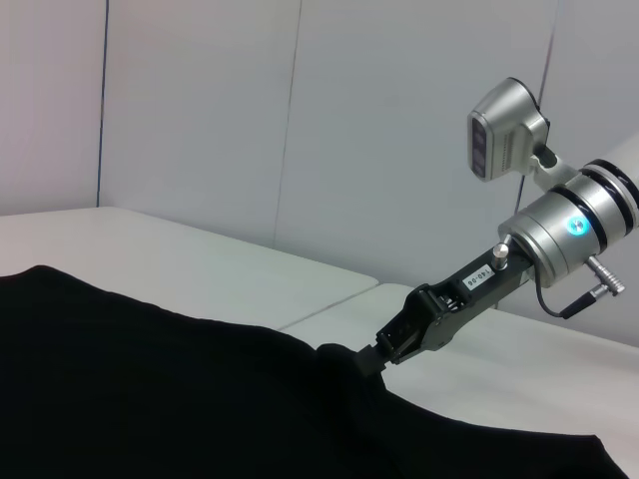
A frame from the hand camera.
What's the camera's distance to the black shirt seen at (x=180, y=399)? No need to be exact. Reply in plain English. The z-distance from the camera to the black shirt seen at (x=180, y=399) is 48 cm.
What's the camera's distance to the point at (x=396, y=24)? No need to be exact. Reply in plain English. The z-distance from the camera to the point at (x=396, y=24) is 88 cm.
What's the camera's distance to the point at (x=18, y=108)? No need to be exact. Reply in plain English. The z-distance from the camera to the point at (x=18, y=108) is 98 cm.
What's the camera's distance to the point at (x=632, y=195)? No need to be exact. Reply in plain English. The z-distance from the camera to the point at (x=632, y=195) is 48 cm.
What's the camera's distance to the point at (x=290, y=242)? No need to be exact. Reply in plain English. The z-distance from the camera to the point at (x=290, y=242) is 102 cm.
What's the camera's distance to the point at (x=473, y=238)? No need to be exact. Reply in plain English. The z-distance from the camera to the point at (x=473, y=238) is 87 cm.
